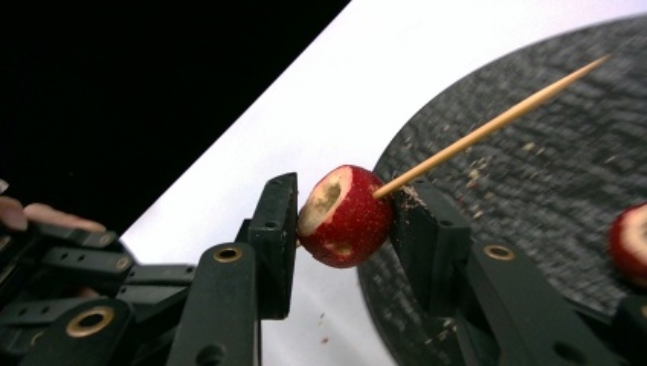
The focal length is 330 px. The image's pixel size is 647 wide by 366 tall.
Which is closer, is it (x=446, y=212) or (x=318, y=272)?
(x=446, y=212)

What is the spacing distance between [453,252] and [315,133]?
266 millimetres

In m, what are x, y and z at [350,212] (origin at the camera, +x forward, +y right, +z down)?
(0.088, 0.007, 0.008)

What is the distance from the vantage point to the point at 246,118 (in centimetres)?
45.3

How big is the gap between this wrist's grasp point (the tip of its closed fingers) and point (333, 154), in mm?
175

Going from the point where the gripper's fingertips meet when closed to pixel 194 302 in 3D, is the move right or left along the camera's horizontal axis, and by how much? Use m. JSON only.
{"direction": "left", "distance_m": 0.029}

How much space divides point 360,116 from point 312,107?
8.4cm

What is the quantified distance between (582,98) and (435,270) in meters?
0.15

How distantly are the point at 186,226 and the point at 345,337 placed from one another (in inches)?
9.64

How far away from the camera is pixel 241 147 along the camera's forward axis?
1.324 ft

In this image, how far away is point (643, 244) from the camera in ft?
0.35

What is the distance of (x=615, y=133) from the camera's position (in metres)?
0.15

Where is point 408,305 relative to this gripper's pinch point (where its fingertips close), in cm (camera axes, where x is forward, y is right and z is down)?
(3.7, 3.0, 4.9)

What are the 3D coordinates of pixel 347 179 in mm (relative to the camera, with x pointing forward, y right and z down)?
(93, 7, -1)

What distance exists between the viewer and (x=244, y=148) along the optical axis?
39.8 cm

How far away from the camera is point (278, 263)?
0.232 feet

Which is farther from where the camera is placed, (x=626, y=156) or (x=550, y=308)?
(x=626, y=156)

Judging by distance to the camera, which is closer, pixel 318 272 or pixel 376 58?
pixel 318 272

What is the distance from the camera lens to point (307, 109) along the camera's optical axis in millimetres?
368

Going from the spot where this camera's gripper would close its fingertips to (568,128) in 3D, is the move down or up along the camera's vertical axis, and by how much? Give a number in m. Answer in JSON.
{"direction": "up", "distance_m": 0.033}

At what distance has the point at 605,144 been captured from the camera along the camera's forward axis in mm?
149

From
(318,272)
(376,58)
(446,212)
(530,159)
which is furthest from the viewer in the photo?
(376,58)

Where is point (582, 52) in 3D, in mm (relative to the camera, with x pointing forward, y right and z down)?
(175, 138, -69)

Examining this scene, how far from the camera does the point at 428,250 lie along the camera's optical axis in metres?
0.07

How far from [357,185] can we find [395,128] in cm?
18.0

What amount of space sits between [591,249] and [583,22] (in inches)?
6.64

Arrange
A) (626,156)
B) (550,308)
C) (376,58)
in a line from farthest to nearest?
(376,58)
(626,156)
(550,308)
